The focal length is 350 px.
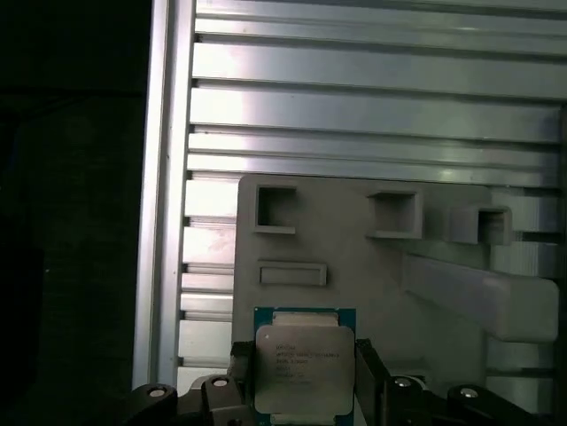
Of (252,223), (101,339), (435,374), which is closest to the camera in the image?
(252,223)

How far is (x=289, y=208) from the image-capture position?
0.972 feet

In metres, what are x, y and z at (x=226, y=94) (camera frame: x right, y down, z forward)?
(-0.048, -0.105, 0.303)

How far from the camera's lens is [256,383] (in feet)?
0.488

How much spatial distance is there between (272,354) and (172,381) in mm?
191

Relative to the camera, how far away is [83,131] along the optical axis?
1121 millimetres

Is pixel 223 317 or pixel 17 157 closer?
pixel 223 317

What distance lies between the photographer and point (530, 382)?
1.001 ft

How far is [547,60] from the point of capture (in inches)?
12.22

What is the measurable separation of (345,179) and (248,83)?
0.389ft

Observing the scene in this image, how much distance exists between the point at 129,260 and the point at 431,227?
40.67 inches

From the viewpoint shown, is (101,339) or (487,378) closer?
(487,378)

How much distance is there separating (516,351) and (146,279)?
1.076ft

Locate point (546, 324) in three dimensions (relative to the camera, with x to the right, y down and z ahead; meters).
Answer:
(0.120, 0.049, 0.157)

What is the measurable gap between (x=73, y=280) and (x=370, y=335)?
110.9 cm

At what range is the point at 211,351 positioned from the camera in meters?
0.298

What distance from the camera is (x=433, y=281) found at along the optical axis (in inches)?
9.54

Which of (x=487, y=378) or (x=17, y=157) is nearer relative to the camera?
(x=487, y=378)

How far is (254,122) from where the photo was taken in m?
0.304

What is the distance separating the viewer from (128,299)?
1.117m

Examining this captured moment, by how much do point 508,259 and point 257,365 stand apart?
0.264m

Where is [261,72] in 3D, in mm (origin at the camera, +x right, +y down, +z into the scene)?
(-17, -125, 304)

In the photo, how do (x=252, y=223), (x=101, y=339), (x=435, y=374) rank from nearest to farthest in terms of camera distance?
(x=252, y=223), (x=435, y=374), (x=101, y=339)
